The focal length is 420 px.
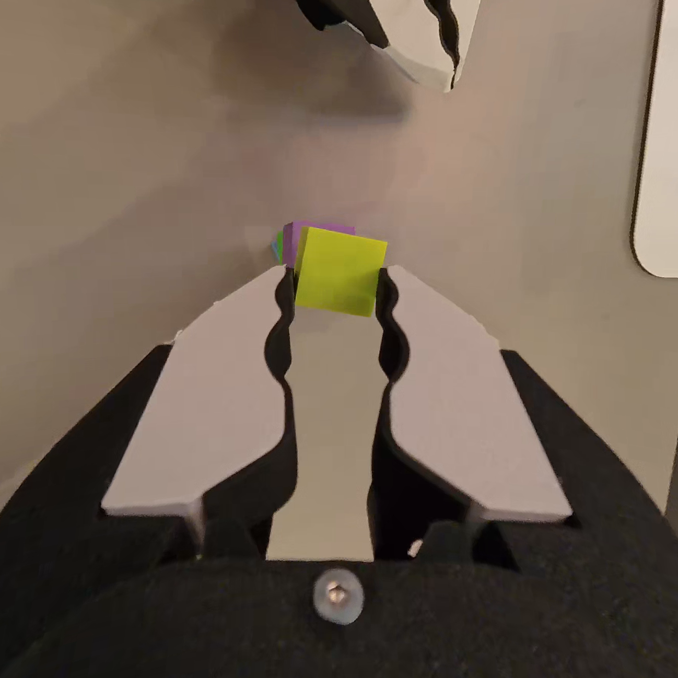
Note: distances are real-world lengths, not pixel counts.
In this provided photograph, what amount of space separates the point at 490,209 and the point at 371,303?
16.6cm

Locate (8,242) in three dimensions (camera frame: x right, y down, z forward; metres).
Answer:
(-0.162, -0.049, 0.202)

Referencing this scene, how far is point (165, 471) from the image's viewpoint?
0.225 feet

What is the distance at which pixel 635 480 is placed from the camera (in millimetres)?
70

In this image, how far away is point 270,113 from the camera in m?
0.22

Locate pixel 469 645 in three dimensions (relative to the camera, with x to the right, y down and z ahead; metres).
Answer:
(0.014, 0.033, 0.049)

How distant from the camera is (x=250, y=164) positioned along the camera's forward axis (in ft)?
0.72

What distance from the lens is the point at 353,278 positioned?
0.13m

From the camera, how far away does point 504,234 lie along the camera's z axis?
26.6 cm

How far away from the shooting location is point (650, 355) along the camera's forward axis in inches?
12.34

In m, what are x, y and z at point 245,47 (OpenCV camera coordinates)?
(-0.049, -0.154, 0.207)

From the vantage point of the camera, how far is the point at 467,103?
0.793 ft

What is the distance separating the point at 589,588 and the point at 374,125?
23.4cm

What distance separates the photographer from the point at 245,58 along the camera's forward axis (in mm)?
209
